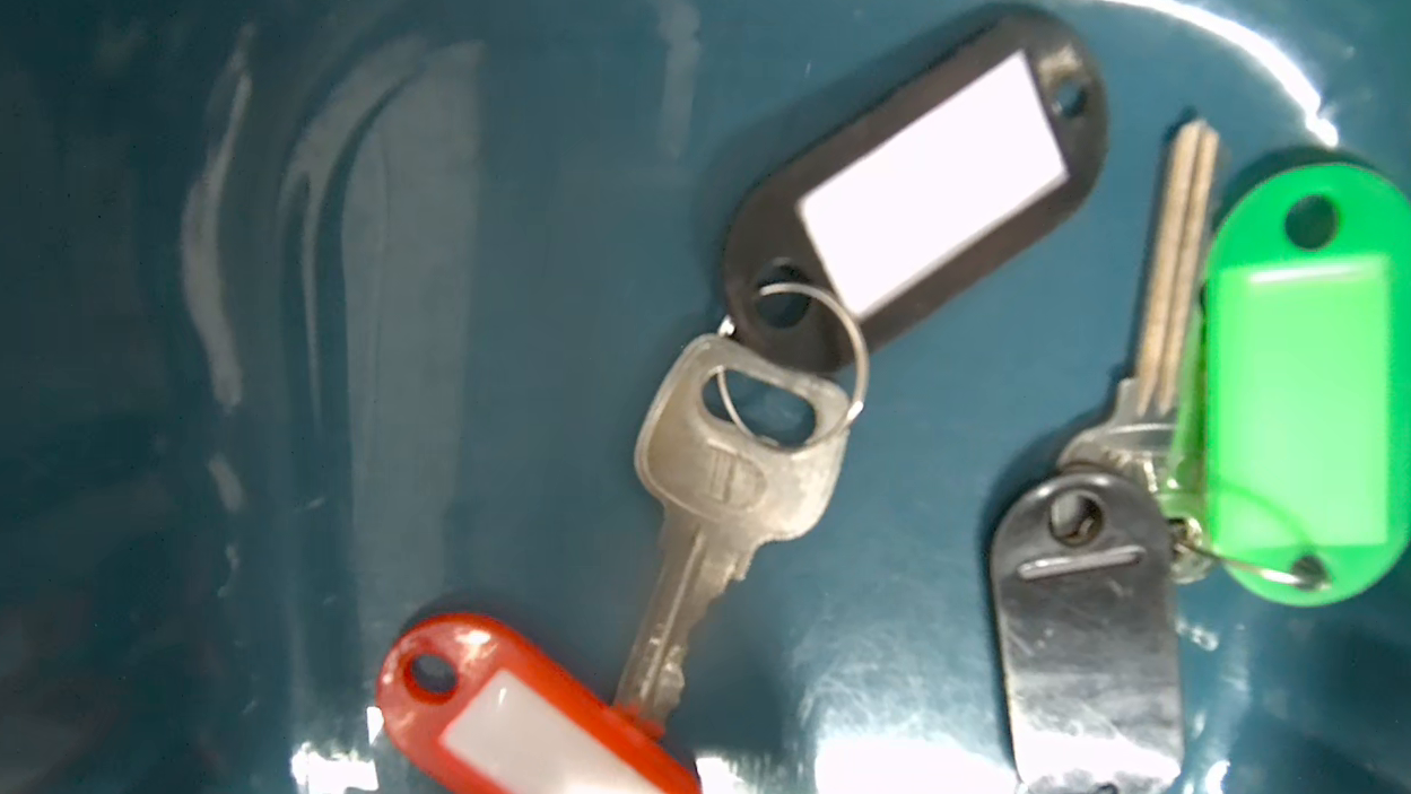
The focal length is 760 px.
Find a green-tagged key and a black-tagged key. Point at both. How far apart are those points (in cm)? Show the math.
Green-tagged key: at (1314, 272), depth ~ 8.9 cm
Black-tagged key: at (893, 216), depth ~ 8.5 cm
Offset across the image ~ 5.1 cm
Depth offset = 8.9 - 8.5 = 0.4 cm
Distance = sqrt(offset across the image**2 + depth offset**2) = sqrt(5.1**2 + 0.4**2) = 5.1 cm
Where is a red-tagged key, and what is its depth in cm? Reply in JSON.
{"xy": [516, 738], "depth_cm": 9.8}
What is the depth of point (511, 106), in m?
0.081
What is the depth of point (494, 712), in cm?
9.7
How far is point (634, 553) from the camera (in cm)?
9.6
